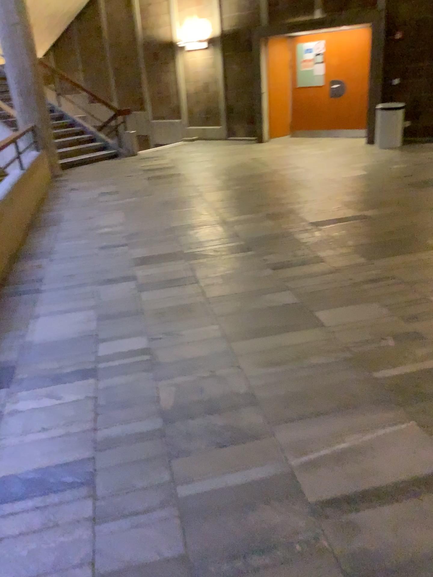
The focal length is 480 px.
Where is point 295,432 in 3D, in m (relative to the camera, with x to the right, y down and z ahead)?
(0.34, 0.64, 2.03)

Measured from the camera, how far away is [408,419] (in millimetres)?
2053

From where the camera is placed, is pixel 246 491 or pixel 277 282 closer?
pixel 246 491

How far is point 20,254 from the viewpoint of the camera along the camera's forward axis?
4.50 m

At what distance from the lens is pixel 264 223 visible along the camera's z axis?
4.75 metres

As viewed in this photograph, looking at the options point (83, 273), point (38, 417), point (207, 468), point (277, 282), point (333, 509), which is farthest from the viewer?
point (83, 273)

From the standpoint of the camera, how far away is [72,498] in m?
1.81

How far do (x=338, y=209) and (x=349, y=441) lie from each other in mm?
3316

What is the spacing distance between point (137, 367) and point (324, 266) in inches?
69.9

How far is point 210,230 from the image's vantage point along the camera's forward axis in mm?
4746

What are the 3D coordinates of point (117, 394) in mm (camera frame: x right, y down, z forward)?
(-491, 561, 2385)

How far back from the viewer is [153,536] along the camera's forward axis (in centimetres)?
163

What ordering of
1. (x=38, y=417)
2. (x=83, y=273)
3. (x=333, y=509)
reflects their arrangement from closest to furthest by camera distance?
(x=333, y=509) → (x=38, y=417) → (x=83, y=273)

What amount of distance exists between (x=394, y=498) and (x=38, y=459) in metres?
1.42

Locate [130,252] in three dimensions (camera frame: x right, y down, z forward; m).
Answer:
(-0.78, -0.27, 4.37)

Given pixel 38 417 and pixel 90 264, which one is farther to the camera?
pixel 90 264

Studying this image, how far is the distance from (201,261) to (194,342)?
131 centimetres

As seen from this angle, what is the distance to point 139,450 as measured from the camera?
2010 millimetres

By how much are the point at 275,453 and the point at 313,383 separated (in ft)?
1.70

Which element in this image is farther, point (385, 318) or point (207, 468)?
point (385, 318)

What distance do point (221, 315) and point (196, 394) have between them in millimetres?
818

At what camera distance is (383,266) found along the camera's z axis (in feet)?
11.7

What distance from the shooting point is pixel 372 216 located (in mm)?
4633
